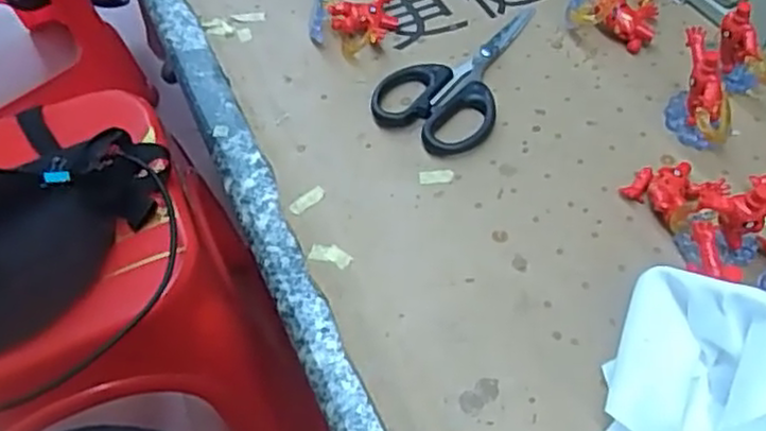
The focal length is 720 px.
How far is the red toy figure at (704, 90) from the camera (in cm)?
36.0
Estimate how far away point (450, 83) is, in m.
0.394
